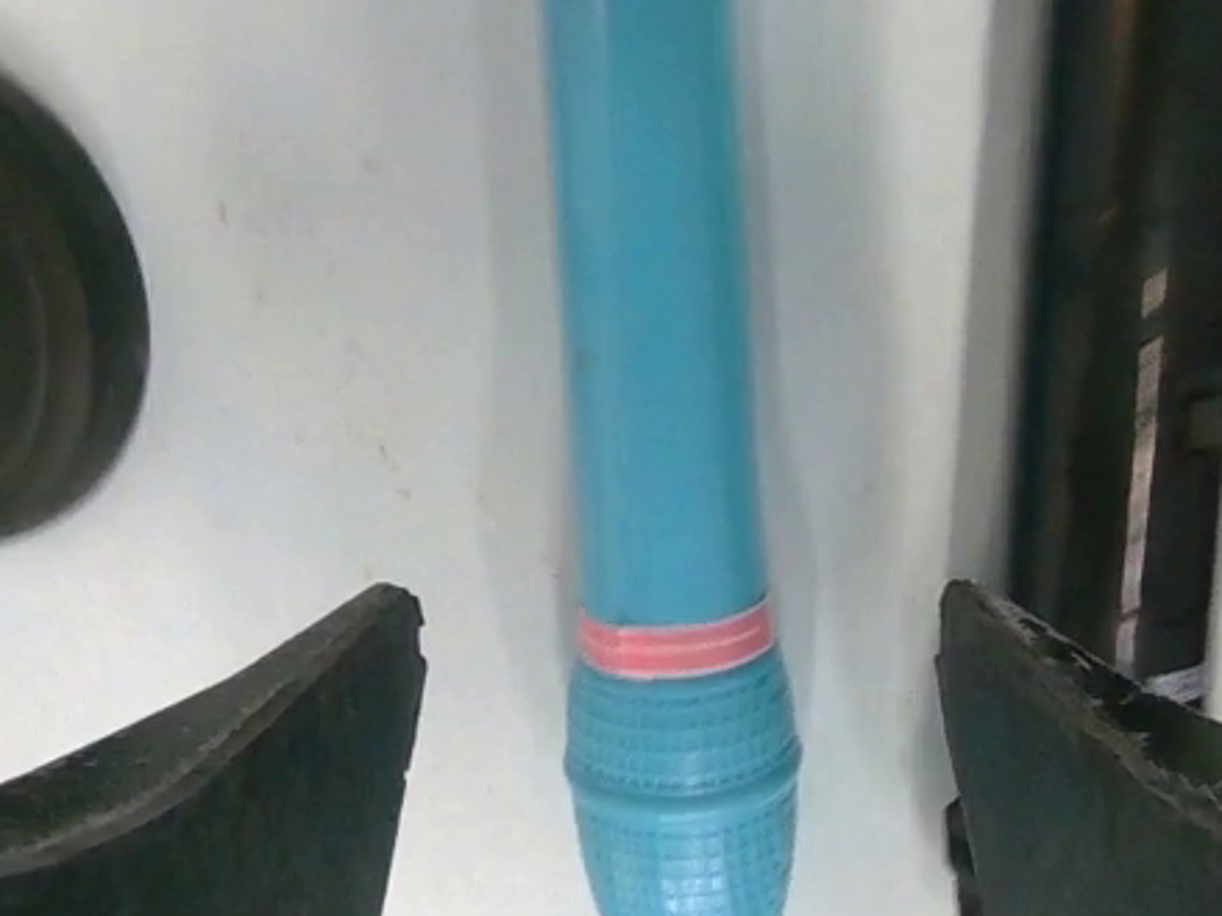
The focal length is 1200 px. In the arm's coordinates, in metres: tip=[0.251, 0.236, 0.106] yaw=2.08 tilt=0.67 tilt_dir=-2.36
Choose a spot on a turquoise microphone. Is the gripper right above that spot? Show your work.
Turquoise microphone: pixel (663, 357)
Where the gripper would land: (757, 483)
Offset right in the image ≈ -0.015 m
Offset up in the image ≈ 0.022 m
Image right, in the arm's axes = (cos(yaw), sin(yaw)) = (cos(2.08), sin(2.08)) = (-0.487, 0.873)
Image up, in the arm's axes = (-sin(yaw), cos(yaw)) = (-0.873, -0.487)
Move = offset right × image right + offset up × image up = -0.015 × (-0.487, 0.873) + 0.022 × (-0.873, -0.487) = (-0.012, -0.024) m
Goal = tip + move = (0.251, 0.236) + (-0.012, -0.024) = (0.239, 0.212) m
Length of the move = √((-0.012)² + (-0.024)²) = 0.027 m
Lined up (within 0.02 m)? 0.027 ≥ 0.02, so no
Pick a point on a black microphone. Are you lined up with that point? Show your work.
Black microphone: pixel (1139, 218)
Where the gripper would land: (757, 483)
Offset right in the image ≈ 0.059 m
Offset up in the image ≈ 0.046 m
Image right, in the arm's axes = (cos(yaw), sin(yaw)) = (cos(2.08), sin(2.08)) = (-0.487, 0.873)
Image up, in the arm's axes = (-sin(yaw), cos(yaw)) = (-0.873, -0.487)
Move = offset right × image right + offset up × image up = 0.059 × (-0.487, 0.873) + 0.046 × (-0.873, -0.487) = (-0.069, 0.029) m
Goal = tip + move = (0.251, 0.236) + (-0.069, 0.029) = (0.182, 0.265) m
Length of the move = √((-0.069)² + 0.029²) = 0.075 m
Lined up (within 0.02 m)? 0.075 ≥ 0.02, so no
